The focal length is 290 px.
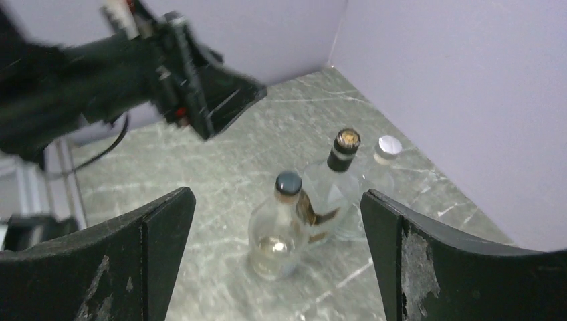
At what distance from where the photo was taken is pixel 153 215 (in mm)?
107

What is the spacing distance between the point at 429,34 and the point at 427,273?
2.133 feet

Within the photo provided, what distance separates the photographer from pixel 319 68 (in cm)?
89.6

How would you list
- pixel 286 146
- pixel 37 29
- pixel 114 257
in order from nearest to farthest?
pixel 114 257 < pixel 37 29 < pixel 286 146

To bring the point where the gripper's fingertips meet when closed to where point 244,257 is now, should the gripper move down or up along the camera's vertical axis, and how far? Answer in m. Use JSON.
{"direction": "down", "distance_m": 0.156}

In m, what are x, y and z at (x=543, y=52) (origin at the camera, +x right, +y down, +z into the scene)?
(0.402, -0.168, 0.453)

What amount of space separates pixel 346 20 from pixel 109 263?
2.755 feet

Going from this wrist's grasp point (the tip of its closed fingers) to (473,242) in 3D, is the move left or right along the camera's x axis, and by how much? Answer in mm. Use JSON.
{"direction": "right", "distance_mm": 56}

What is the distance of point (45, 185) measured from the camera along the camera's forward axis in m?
0.549

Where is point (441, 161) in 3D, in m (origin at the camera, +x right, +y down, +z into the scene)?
(0.357, 0.006, 0.675)

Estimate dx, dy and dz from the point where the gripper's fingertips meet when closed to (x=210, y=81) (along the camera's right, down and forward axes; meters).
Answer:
(-0.059, -0.082, 0.089)

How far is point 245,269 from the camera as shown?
0.501 metres

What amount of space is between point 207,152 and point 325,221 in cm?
33.0

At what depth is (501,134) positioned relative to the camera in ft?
1.788

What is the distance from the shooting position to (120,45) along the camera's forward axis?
21.3 centimetres

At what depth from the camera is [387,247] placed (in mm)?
112

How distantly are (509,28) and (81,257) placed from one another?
2.084 ft

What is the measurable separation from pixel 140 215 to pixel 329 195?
0.988 ft

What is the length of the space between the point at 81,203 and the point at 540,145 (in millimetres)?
833

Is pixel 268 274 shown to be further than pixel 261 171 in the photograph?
No

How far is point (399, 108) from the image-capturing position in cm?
72.9

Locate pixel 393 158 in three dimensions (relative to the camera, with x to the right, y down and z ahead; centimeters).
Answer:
(14.2, -0.1, 39.2)

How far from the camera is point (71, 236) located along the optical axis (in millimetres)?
85

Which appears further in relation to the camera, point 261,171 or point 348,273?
point 261,171

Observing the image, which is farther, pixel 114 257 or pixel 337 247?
pixel 337 247

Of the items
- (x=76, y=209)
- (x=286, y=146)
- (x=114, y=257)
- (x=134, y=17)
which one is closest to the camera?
(x=114, y=257)

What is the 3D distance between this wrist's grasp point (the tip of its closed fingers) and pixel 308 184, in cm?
26.2
